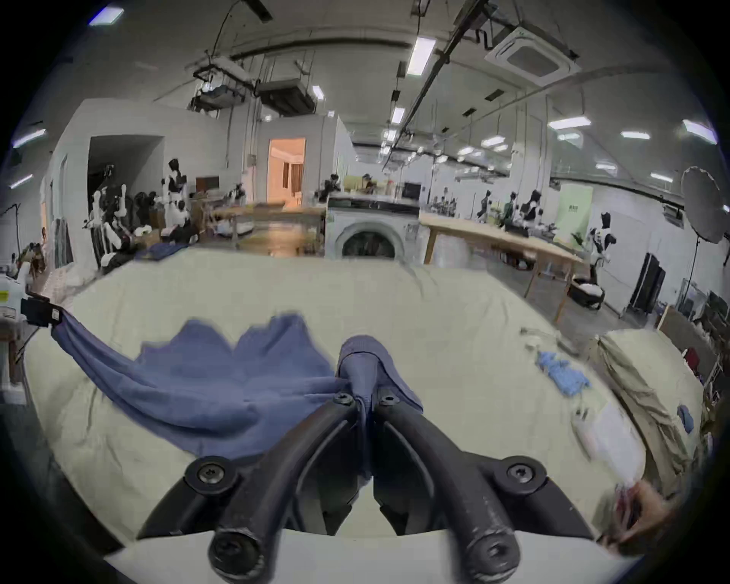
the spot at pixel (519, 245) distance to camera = 119.0 cm.
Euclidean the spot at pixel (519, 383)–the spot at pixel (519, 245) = 121.2 cm.
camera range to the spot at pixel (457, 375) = 37.4 cm.
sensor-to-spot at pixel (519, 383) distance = 34.8 cm.
